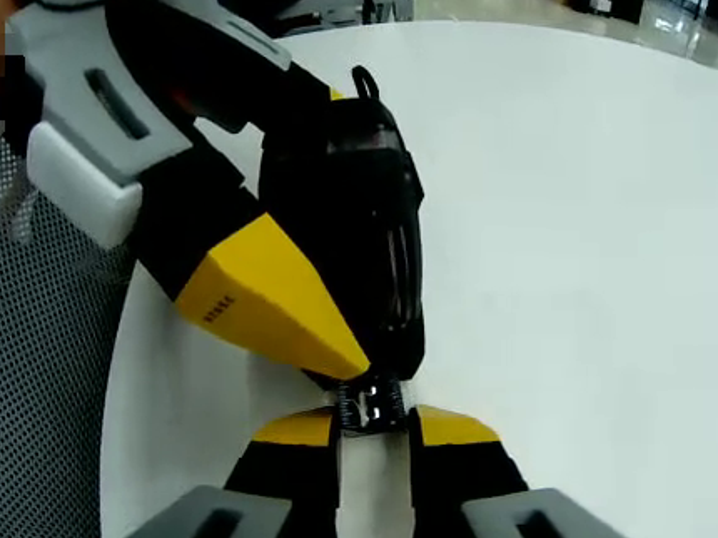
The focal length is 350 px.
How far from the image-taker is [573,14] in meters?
2.56

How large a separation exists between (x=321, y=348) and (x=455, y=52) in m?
0.34

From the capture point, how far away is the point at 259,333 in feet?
0.25

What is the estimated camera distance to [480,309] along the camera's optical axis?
14.9 cm

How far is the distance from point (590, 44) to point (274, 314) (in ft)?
1.72

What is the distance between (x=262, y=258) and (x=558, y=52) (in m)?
0.42

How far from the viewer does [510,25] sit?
1.178 ft

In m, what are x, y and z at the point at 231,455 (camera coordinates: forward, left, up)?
(0.123, 0.053, -0.076)

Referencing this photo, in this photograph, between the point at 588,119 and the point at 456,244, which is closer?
the point at 456,244

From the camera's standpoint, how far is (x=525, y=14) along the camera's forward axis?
2403mm

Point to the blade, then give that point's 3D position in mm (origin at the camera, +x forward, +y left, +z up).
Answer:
(369, 406), at (116, -3, -48)

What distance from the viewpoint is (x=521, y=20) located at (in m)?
2.28

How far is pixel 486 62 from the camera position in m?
0.29

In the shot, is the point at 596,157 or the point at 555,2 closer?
the point at 596,157

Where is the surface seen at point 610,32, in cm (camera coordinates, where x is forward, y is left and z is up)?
(229.2, -255.2, 237.4)

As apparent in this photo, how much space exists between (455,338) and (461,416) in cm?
4.7

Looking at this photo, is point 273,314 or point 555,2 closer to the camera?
point 273,314

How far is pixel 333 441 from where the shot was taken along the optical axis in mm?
90
